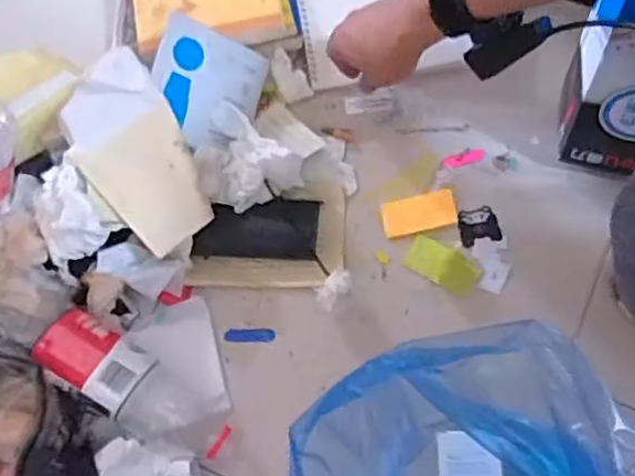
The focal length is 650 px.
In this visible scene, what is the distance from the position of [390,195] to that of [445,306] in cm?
12.7

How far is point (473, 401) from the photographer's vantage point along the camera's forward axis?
0.429m

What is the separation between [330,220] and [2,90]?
32.0 cm

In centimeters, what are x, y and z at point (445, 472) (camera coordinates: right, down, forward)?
(9.2, 16.5, 46.0)

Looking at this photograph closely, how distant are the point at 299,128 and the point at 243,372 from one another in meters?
0.248

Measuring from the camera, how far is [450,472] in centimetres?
45.8

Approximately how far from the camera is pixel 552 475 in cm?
39.6

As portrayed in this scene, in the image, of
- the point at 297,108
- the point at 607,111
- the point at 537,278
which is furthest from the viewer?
the point at 297,108

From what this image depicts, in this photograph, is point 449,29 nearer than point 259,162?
Yes

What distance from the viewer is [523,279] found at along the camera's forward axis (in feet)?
2.051

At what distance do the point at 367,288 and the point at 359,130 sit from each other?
0.165 metres

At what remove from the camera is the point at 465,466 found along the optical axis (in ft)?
1.479

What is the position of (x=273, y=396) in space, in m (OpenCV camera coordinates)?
(-0.037, 0.148, 0.636)

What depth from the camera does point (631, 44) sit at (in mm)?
480

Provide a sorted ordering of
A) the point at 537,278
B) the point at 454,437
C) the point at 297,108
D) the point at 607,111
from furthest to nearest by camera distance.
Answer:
the point at 297,108
the point at 537,278
the point at 607,111
the point at 454,437

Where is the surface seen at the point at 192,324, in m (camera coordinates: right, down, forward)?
(-0.115, 0.082, 0.658)

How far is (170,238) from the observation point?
1.989 feet

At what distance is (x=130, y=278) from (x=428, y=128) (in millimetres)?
323

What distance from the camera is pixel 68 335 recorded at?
0.589m

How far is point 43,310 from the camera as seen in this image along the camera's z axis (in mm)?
642

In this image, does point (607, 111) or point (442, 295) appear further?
point (442, 295)

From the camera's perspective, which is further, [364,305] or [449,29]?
[364,305]

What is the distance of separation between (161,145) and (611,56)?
1.283ft
